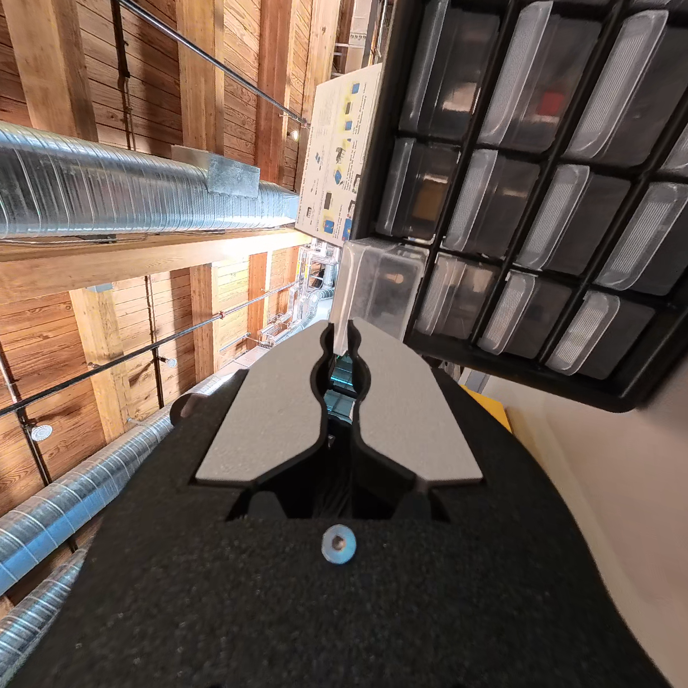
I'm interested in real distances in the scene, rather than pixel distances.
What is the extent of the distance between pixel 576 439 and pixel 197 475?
11.34 inches

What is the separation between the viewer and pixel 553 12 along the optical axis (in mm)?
141

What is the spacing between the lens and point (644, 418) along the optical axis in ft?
0.602

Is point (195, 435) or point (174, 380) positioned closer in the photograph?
point (195, 435)

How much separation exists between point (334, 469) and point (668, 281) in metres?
1.041

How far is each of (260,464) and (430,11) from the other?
0.739 feet

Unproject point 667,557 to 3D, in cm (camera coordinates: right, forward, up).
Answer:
(16.4, 14.7, -10.9)

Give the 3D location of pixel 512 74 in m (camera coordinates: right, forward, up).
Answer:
(0.086, 0.147, 0.138)

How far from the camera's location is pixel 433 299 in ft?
0.657

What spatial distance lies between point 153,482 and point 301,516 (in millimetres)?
1057

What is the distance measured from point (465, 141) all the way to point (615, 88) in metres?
0.067

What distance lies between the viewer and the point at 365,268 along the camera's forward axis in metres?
0.132

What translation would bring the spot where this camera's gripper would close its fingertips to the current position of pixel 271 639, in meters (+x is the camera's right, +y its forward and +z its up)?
(-0.009, -0.104, -0.050)

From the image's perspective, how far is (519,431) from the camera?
13.12 inches

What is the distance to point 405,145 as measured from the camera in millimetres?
170

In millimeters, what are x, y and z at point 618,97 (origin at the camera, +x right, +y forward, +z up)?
(132, 139, 118)

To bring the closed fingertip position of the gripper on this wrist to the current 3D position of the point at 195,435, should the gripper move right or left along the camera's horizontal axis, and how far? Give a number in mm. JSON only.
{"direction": "left", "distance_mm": 36}

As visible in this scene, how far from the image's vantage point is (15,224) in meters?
1.280

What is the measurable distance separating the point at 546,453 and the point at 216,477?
1.023ft

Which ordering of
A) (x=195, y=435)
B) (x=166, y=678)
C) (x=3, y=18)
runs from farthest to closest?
(x=3, y=18) > (x=195, y=435) > (x=166, y=678)

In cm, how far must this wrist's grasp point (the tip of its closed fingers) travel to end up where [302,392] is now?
6.4

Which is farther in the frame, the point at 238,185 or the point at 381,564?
the point at 238,185

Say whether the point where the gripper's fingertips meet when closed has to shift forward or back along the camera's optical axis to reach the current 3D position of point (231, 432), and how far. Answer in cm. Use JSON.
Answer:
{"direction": "back", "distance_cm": 7.0}

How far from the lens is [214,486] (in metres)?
0.062

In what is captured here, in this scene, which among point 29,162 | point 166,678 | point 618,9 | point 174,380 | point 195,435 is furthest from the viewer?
point 174,380

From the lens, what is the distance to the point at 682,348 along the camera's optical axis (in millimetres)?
165
